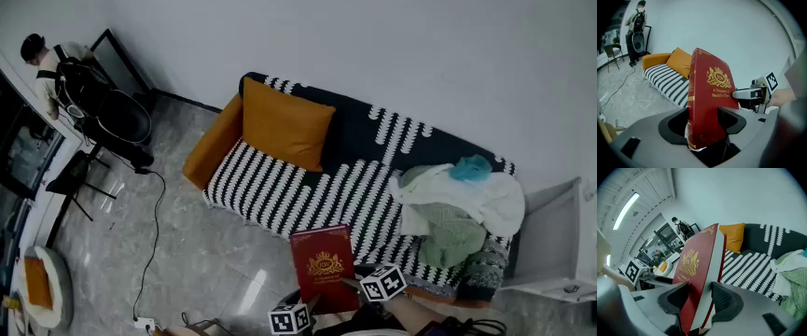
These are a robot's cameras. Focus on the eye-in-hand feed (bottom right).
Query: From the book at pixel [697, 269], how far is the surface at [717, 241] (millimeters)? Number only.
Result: 76
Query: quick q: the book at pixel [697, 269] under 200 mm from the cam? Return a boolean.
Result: true
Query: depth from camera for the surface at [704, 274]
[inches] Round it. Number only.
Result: 4
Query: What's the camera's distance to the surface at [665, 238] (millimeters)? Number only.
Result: 2494
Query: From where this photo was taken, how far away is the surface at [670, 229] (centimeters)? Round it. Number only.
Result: 245
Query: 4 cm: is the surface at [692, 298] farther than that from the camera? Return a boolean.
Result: true
